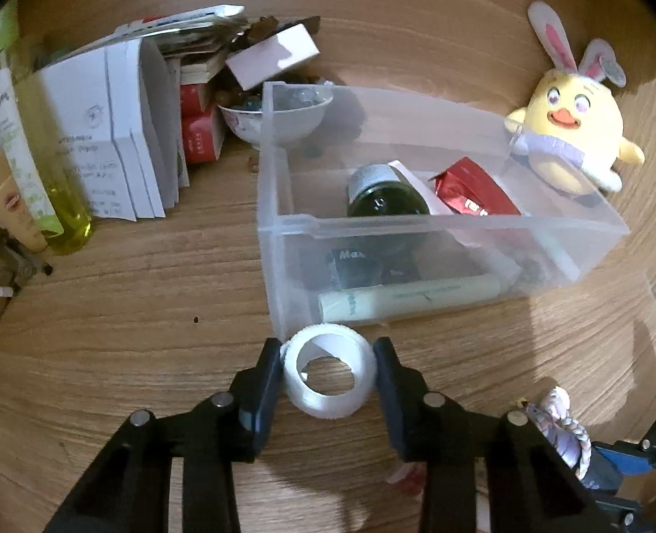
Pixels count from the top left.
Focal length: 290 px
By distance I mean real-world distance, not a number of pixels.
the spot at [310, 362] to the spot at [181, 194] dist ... 0.170 m
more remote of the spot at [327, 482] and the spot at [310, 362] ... The spot at [310, 362]
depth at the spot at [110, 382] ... 0.106 m
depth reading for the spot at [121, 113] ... 0.116 m
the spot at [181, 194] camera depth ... 0.204 m
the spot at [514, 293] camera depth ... 0.157 m
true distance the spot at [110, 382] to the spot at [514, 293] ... 0.245 m
